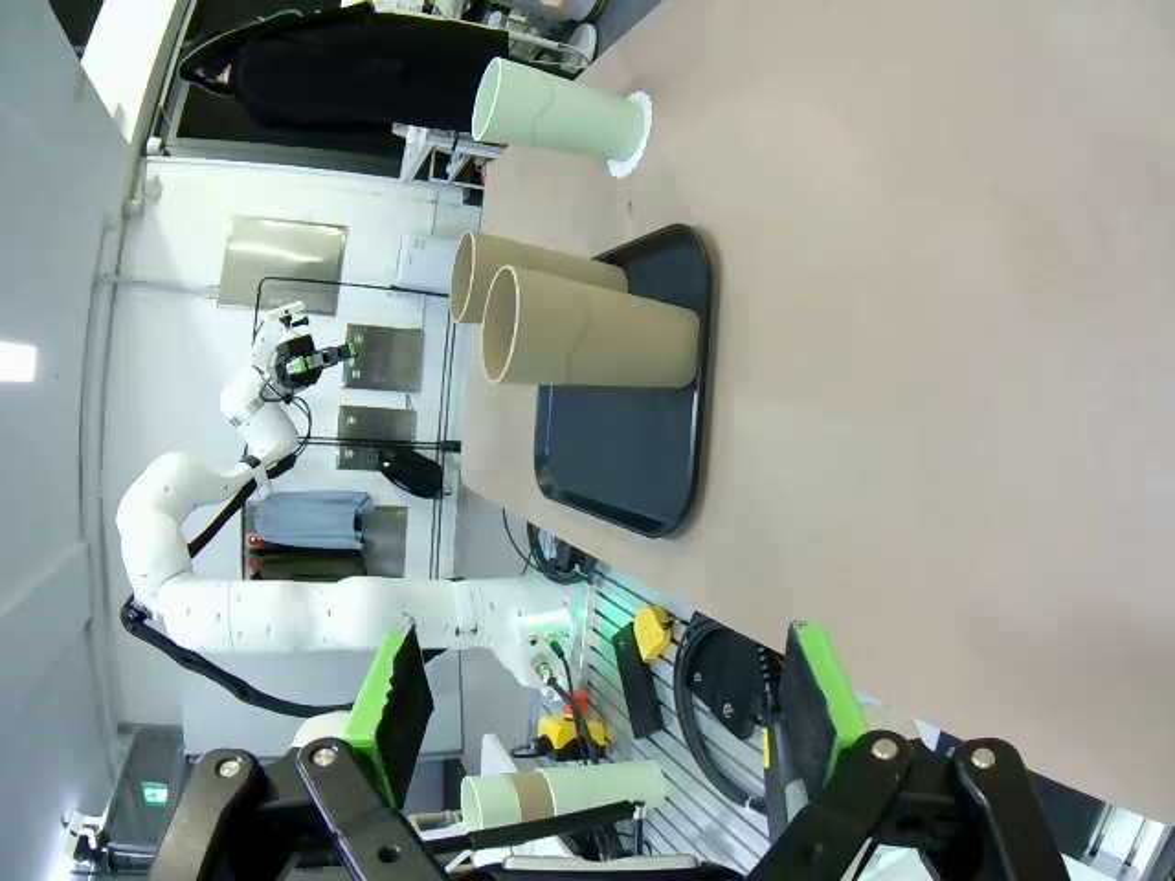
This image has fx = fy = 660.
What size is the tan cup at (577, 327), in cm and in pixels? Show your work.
Actual size ≈ 16.5 cm
Edge pixels: (483, 323), (696, 334)
Size in the image = √((696 − 483)² + (334 − 323)²) = 213 px
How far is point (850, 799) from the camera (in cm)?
8.2
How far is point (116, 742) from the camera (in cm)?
344.4
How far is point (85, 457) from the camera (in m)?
3.29
